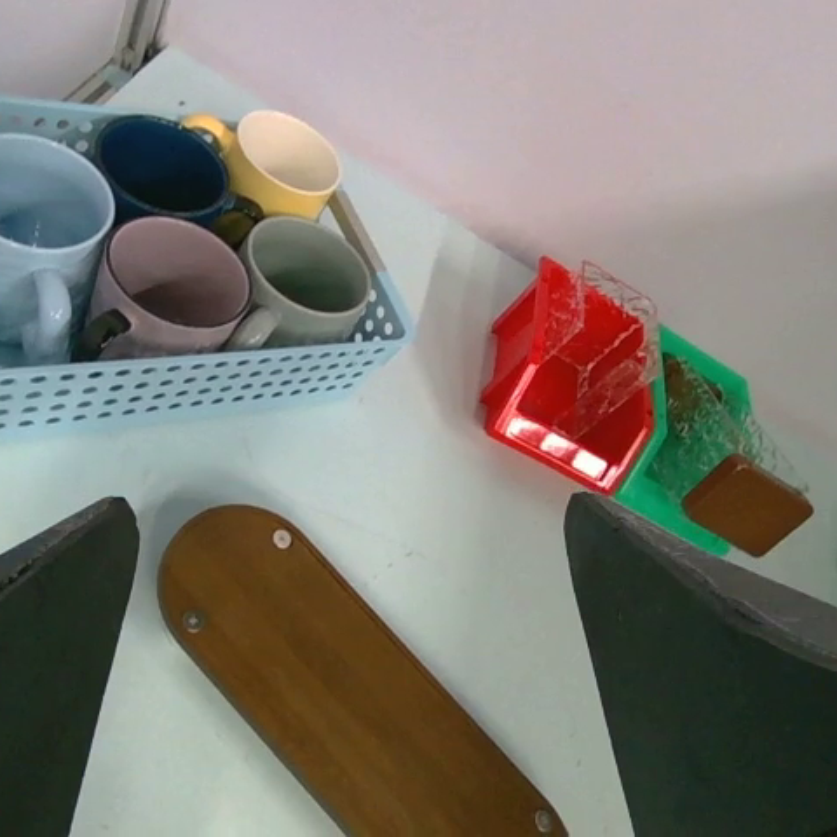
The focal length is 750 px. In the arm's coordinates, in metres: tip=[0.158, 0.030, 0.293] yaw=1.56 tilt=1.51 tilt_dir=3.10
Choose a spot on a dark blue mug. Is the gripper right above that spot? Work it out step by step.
Dark blue mug: pixel (163, 166)
Going straight down, the gripper lands at: (95, 779)
Gap right in the image ≈ -0.040 m, ignoring height (the point only appears right of the landing spot because of the viewpoint)
Gap up in the image ≈ 0.381 m
Image right, in the arm's axes = (cos(yaw), sin(yaw)) = (cos(1.56), sin(1.56)) = (0.011, 1.000)
Image up, in the arm's axes = (-sin(yaw), cos(yaw)) = (-1.000, 0.011)
Move = gap right × image right + gap up × image up = -0.040 × (0.011, 1.000) + 0.381 × (-1.000, 0.011) = (-0.381, -0.036) m
New position = tip + move = (0.158, 0.030) + (-0.381, -0.036) = (-0.223, -0.006) m
Length of the move = √((-0.381)² + (-0.036)²) = 0.383 m
Lined up (within 0.02 m)? 0.383 ≥ 0.02, so no
